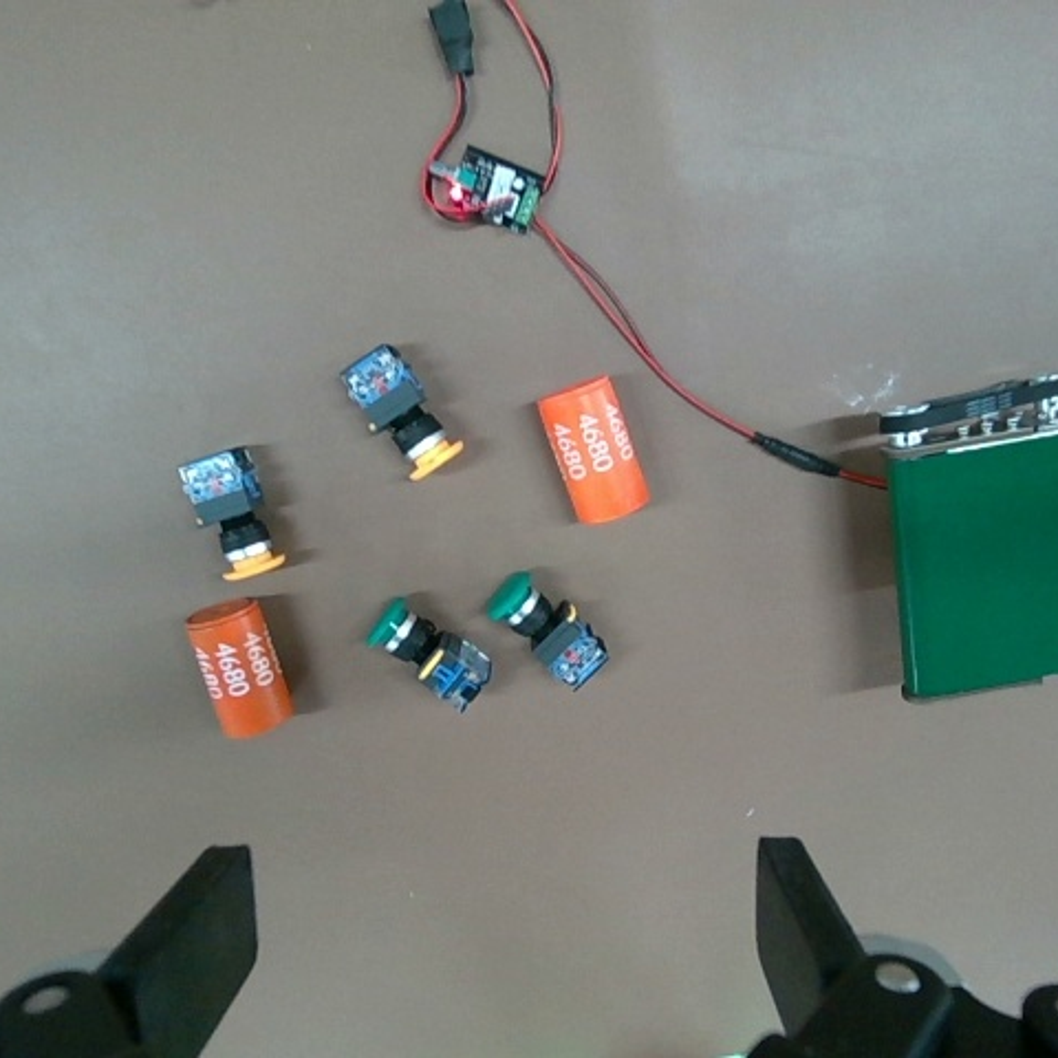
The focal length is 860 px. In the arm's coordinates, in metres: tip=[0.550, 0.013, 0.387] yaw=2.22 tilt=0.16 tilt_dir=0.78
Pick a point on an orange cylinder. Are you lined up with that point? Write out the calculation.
Orange cylinder: pixel (236, 660)
Where the gripper would land: (534, 483)
Error right in the image ≈ -0.186 m
Error up in the image ≈ -0.096 m
Image right, in the arm's axes = (cos(yaw), sin(yaw)) = (cos(2.22), sin(2.22)) = (-0.605, 0.797)
Image up, in the arm's axes = (-sin(yaw), cos(yaw)) = (-0.797, -0.605)
Move = error right × image right + error up × image up = -0.186 × (-0.605, 0.797) + (-0.096) × (-0.797, -0.605) = (0.189, -0.090) m
Goal = tip + move = (0.550, 0.013) + (0.189, -0.090) = (0.739, -0.077) m
Distance to move = √(0.189² + (-0.090)²) = 0.209 m
Lined up (within 0.02 m)? 0.209 ≥ 0.02, so no
